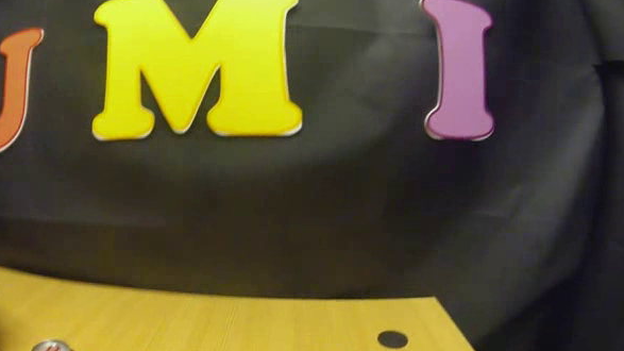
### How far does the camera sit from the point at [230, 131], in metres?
0.494 m

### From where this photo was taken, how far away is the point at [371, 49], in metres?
0.495 m

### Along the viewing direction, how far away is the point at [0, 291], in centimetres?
46.7 cm

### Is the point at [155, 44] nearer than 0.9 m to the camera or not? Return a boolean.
True

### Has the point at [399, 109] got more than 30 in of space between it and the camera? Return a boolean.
False

